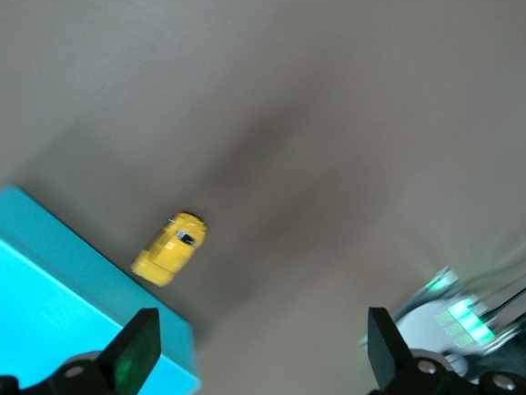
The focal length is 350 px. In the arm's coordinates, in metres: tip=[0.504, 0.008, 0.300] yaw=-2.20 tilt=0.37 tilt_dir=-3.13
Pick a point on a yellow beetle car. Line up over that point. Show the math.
Yellow beetle car: pixel (157, 263)
Going straight down, the gripper lands at: (226, 158)
Error right in the picture ~ -0.084 m
Error up in the picture ~ -0.102 m
Picture right, in the arm's axes = (cos(yaw), sin(yaw)) = (cos(-2.20), sin(-2.20)) = (-0.589, -0.808)
Picture up, in the arm's axes = (-sin(yaw), cos(yaw)) = (0.808, -0.589)
Move = error right * picture right + error up * picture up = -0.084 * (-0.589, -0.808) + (-0.102) * (0.808, -0.589) = (-0.033, 0.128) m
Target = tip + move = (0.504, 0.008) + (-0.033, 0.128) = (0.471, 0.136) m
Length of the move = sqrt((-0.033)**2 + 0.128**2) = 0.132 m
Lined up to begin with (within 0.02 m)? 0.132 >= 0.02, so no
